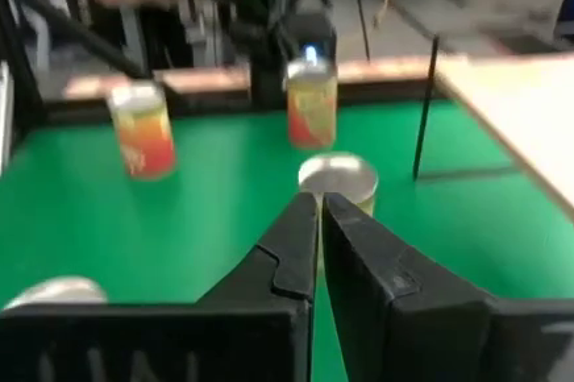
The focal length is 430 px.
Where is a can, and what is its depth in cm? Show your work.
Position in the image: (134, 99)
Opposite edges: (131, 83), (155, 177)
Span in the image = sqrt((155 - 131)**2 + (177 - 83)**2) = 97 px
Physical span ~ 11.8 cm
Distance = focal length * physical span / span in the image = 430 * 11.8 / 97 = 52.3 cm
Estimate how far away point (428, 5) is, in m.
4.112
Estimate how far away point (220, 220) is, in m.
0.461
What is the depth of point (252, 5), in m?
0.559
